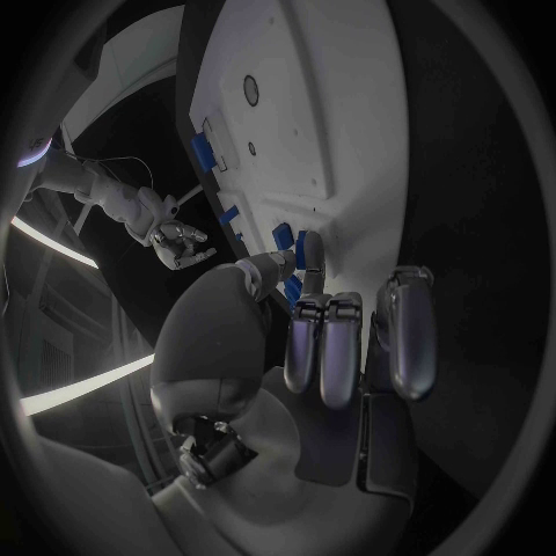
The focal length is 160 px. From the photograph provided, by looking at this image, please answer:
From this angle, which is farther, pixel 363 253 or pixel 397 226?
pixel 363 253

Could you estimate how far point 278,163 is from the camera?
0.405ft

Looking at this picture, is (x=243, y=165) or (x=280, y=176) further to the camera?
(x=243, y=165)

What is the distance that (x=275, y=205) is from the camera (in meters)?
0.17

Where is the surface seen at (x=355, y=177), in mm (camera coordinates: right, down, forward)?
(47, -52, 85)

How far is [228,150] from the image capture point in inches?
7.08

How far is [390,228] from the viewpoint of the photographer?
82 mm

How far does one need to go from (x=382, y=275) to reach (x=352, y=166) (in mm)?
68

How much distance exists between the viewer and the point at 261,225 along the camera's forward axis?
0.839ft

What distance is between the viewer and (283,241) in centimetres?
16.9

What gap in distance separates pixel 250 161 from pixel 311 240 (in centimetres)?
10.5

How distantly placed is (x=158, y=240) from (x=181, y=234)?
67 millimetres

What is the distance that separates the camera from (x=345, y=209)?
10.5 centimetres

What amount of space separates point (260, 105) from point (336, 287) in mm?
161

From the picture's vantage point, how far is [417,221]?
2.68 inches

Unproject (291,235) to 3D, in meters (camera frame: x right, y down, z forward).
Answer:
(0.011, -0.039, 0.171)

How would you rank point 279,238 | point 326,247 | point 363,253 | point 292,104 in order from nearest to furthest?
point 292,104, point 363,253, point 326,247, point 279,238

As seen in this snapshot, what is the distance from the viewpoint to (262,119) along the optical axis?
0.10 meters

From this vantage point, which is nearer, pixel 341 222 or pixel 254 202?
pixel 341 222

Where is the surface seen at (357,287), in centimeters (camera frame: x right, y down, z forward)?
(7.3, 0.7, 13.9)

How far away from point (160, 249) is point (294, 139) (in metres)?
0.39

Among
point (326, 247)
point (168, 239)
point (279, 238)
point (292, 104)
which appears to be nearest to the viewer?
point (292, 104)

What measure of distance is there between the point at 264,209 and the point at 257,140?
0.07 m
